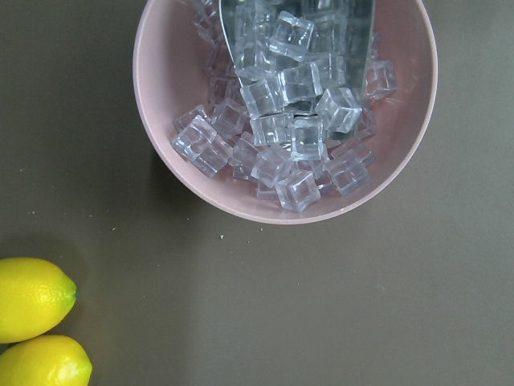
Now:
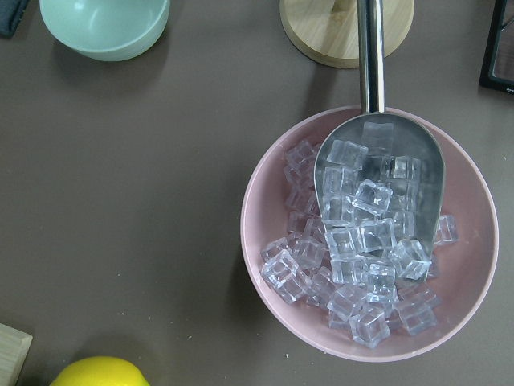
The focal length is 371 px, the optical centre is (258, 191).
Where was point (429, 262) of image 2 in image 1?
[359, 109]
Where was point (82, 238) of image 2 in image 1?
out of view
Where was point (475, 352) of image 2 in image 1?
[415, 214]
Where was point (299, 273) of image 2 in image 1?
[219, 142]
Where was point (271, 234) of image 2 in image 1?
[188, 104]
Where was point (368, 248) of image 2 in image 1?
[289, 100]
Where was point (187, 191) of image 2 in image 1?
[87, 65]
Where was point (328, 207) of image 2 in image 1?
[243, 56]
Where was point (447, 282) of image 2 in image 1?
[384, 138]
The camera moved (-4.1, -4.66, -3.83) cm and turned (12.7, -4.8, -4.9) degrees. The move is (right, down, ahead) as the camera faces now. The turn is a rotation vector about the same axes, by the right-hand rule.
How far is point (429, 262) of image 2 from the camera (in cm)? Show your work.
Match in image 1: (359, 109)
Lens distortion: small
Without the rotation = (359, 109) rotated by (-12.7, 4.8, 4.9) degrees = (394, 202)
Parallax in y = 202 − 262 = -60 px
Pixels from centre = 202 − 191 = 11 px
Depth = (focal length × move down − pixels from centre × move ahead) ÷ parallax = (371 × (-4.66) − 11 × (-3.83)) ÷ (-60) = (-1728.86 − (-42.13)) ÷ (-60) = -1686.73 ÷ (-60) = 28.1 cm
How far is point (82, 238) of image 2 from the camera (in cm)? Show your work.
Match in image 1: out of view, so can't triangulate
Depth ≈ 39.3 cm
